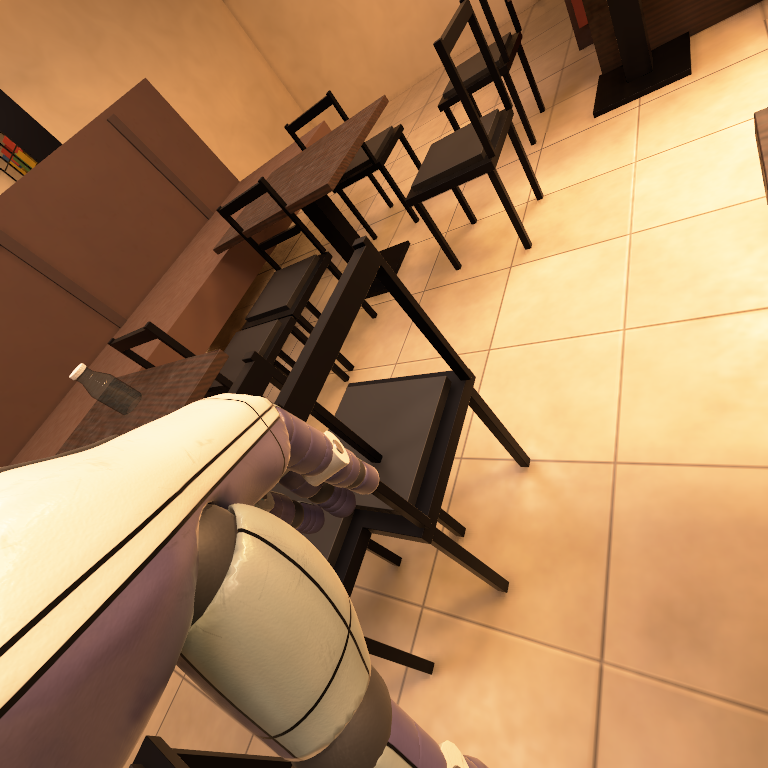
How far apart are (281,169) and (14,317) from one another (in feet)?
6.513

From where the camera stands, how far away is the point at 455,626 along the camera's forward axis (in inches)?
47.70

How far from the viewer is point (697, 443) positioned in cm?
112.4

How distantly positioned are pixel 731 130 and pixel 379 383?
1.780 m

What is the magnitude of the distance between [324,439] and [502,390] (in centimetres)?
152.9

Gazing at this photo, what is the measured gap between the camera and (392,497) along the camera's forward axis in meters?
0.807

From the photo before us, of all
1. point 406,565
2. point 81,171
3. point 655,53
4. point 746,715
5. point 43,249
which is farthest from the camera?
point 81,171

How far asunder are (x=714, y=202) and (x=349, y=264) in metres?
1.520

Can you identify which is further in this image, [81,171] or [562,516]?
[81,171]

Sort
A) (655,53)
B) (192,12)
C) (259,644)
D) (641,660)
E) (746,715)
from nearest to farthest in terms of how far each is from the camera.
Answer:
(259,644) < (746,715) < (641,660) < (655,53) < (192,12)

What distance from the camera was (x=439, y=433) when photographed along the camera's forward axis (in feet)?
3.373

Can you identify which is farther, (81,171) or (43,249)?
(81,171)

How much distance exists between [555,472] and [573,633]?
0.431m

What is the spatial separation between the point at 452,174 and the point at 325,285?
153.5cm

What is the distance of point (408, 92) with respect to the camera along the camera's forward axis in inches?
204.12

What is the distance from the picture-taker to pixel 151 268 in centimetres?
347.4

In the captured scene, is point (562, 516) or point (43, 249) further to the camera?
point (43, 249)

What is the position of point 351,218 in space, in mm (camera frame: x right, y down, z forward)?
(-282, -1437, 3733)

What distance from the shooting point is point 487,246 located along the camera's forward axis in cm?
223.9

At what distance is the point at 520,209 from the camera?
226.1 cm

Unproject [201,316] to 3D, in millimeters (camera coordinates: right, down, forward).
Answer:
(-1050, -388, 2473)

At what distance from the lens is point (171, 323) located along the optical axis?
93.65 inches

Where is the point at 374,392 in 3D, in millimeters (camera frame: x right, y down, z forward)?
(-27, 24, 1223)
